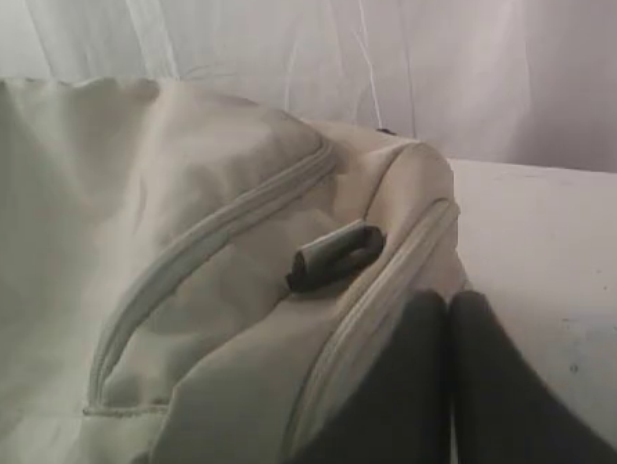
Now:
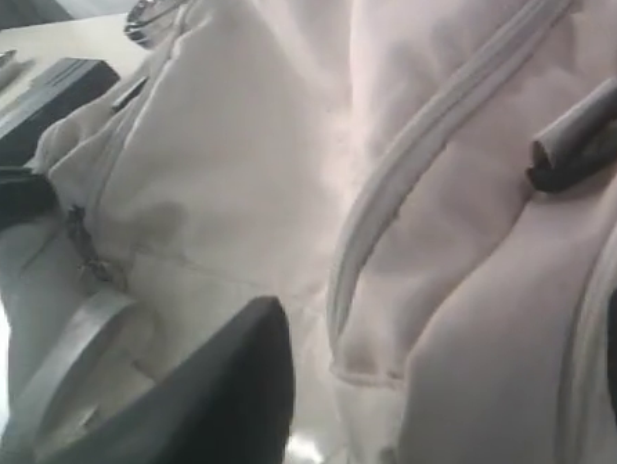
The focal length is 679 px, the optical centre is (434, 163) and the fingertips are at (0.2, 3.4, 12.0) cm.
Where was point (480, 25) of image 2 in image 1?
[267, 166]
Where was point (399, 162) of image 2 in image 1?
[184, 251]
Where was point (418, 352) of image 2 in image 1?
[185, 382]
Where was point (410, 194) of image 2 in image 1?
[187, 278]
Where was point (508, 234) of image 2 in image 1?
[265, 317]
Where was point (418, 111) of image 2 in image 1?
[207, 216]
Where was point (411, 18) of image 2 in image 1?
[210, 150]
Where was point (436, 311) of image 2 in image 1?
[202, 359]
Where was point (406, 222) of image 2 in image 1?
[181, 297]
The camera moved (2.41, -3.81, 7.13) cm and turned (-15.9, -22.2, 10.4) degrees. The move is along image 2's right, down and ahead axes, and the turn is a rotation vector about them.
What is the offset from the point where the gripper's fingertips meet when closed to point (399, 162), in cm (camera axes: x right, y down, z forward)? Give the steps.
In image 1: (184, 251)
Lens distortion: small
Corrected for the turn = (184, 251) rotated by (15.9, 22.2, -10.4) degrees = (460, 78)
Shift in y = 78 - 162 = -84 px
Pixels from centre = 78 - 163 = -85 px
Depth = (focal length × move down - pixels from centre × move ahead) / shift = (679 × (-3.81) - (-85) × 7.13) / (-84) = (-2586.99 - (-606.05)) / (-84) = -1980.94 / (-84) = 23.6 cm
Right of the camera = (x - centre x) × depth / focal length = (399 - 434) × 23.6 / 679 = -1.2 cm
Down from the camera = (y - centre y) × depth / focal length = (162 - 163) × 23.6 / 679 = 0.0 cm
From the fingertips = (right, down, depth) - fingertips = (-1.2, 0.0, 23.6) - (0.2, 3.4, 12.0) = (-1.4, -3.4, 11.6) cm
Between the fingers? no
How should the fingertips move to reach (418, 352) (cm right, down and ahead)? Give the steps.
In image 1: (185, 382)
Lens distortion: small
Corrected for the turn = (185, 382) rotated by (15.9, 22.2, -10.4) degrees = (486, 193)
Shift in y = 193 - 352 = -159 px
Pixels from centre = 193 - 163 = 30 px
Depth = (focal length × move down - pixels from centre × move ahead) / shift = (679 × (-3.81) - 30 × 7.13) / (-159) = (-2586.99 - 213.9) / (-159) = -2800.89 / (-159) = 17.6 cm
Right of the camera = (x - centre x) × depth / focal length = (418 - 434) × 17.6 / 679 = -0.4 cm
Down from the camera = (y - centre y) × depth / focal length = (352 - 163) × 17.6 / 679 = 4.9 cm
From the fingertips = (right, down, depth) - fingertips = (-0.4, 4.9, 17.6) - (0.2, 3.4, 12.0) = (-0.6, 1.5, 5.6) cm
Between the fingers? no
